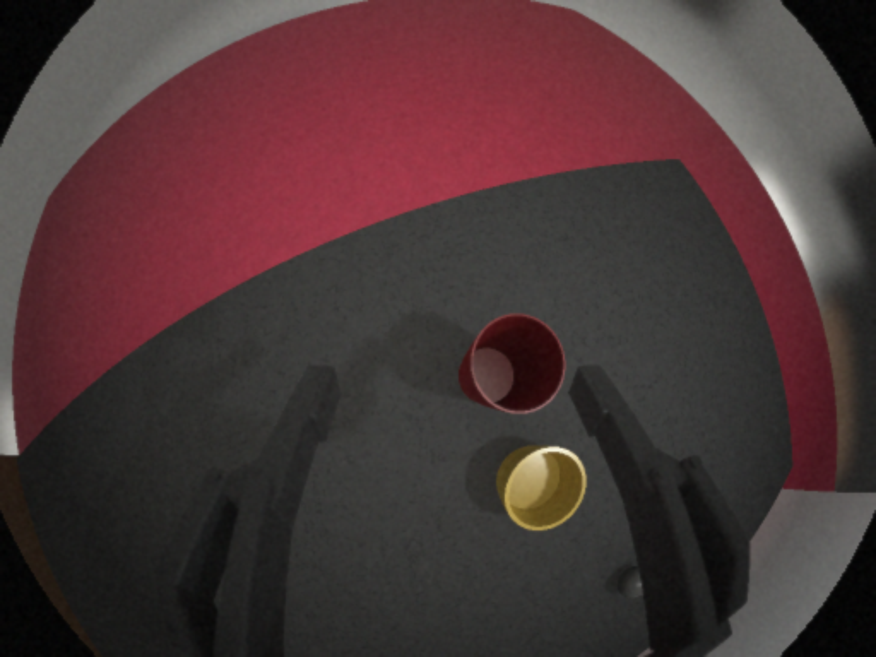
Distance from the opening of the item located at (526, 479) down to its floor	1.4 inches
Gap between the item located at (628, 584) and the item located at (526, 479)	5.9 inches
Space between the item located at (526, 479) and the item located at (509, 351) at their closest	1.6 inches
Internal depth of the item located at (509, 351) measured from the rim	3.5 inches
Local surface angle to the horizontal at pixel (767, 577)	90 deg
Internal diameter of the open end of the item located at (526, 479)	2.5 inches
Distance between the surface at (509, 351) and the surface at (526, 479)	4.6 inches
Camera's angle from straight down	14 deg
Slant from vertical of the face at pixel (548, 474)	90 deg
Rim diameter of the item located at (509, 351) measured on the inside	2.2 inches
